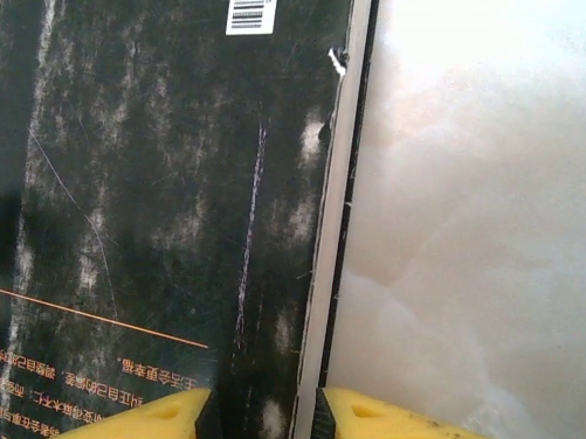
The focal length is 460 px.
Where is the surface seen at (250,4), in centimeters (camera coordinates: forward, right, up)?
(9.4, -0.9, 4.3)

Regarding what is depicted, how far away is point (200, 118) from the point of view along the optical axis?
0.095 m

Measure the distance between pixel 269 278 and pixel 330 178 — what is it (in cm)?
2.3

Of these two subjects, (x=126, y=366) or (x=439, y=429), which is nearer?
(x=439, y=429)

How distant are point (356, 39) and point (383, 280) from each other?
4.9cm

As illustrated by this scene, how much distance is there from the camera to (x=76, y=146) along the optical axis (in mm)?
104

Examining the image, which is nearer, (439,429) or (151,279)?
(439,429)

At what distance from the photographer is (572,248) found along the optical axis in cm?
8.5

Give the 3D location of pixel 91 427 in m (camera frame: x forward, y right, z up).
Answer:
(0.070, -0.032, -0.033)

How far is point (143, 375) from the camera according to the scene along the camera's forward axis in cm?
9.7

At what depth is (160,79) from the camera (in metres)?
0.098

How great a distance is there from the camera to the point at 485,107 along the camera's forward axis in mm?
90

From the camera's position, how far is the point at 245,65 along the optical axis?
0.305 ft

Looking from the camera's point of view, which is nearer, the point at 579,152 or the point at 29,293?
the point at 579,152

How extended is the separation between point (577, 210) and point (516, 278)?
0.052ft

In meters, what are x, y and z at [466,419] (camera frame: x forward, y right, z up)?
(0.089, 0.033, -0.039)

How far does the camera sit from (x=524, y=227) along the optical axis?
0.087 m

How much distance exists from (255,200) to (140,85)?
0.122 ft

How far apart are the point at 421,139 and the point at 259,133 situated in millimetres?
32

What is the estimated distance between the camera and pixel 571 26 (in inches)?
3.40
